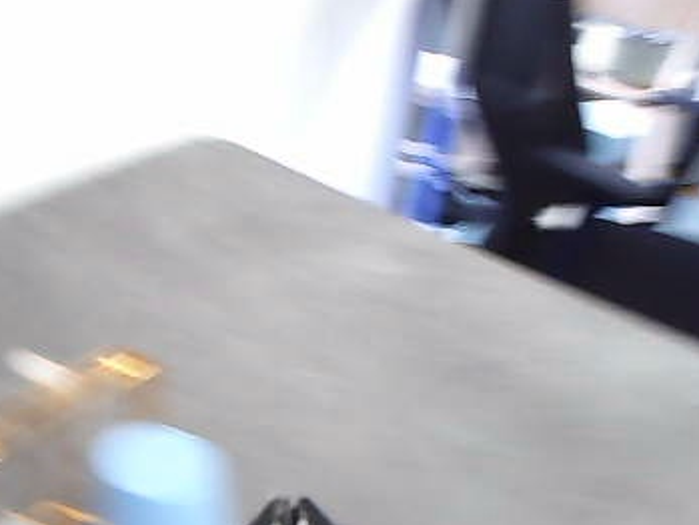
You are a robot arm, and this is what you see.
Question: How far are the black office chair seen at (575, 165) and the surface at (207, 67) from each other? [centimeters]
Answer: 70.5 centimeters

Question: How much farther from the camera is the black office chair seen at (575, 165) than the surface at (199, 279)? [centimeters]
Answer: 69.3 centimeters

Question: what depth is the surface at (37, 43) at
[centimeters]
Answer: 91.7 centimeters

